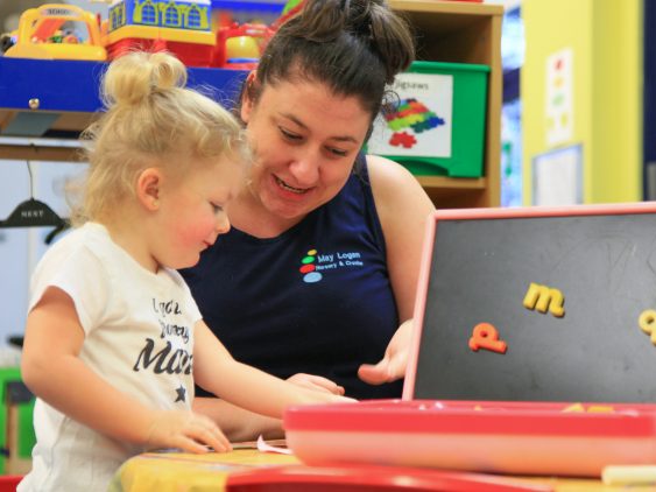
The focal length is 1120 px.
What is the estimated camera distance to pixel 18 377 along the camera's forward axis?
14.3ft

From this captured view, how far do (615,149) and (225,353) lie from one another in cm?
334

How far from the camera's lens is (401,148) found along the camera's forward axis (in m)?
2.23

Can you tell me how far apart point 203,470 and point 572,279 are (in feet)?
1.41

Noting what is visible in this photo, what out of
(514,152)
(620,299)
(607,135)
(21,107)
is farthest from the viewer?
(514,152)

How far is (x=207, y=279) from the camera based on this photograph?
4.85 ft

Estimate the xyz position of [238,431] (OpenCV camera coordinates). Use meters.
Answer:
(-0.10, 0.21, 1.26)

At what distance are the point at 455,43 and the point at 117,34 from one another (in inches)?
31.3

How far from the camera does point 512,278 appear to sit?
1054 mm

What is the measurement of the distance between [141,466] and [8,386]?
352cm

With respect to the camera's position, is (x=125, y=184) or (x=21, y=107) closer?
(x=125, y=184)

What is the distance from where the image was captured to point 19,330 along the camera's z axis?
484cm

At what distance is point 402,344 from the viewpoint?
4.06 ft

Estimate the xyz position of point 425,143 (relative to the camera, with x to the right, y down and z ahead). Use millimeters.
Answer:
(196, -204, 2232)

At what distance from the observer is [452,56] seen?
7.65 ft

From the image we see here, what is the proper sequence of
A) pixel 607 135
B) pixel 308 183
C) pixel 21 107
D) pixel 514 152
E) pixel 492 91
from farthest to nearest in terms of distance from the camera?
pixel 514 152, pixel 607 135, pixel 492 91, pixel 21 107, pixel 308 183

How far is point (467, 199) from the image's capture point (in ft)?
7.49

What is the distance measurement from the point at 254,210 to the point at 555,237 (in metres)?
0.56

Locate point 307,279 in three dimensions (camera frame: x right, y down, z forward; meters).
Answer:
(-0.03, 0.04, 1.48)

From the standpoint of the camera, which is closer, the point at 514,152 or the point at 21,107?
the point at 21,107

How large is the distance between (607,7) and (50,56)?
3.02m

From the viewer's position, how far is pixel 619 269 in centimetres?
102

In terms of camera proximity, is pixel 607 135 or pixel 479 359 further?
pixel 607 135
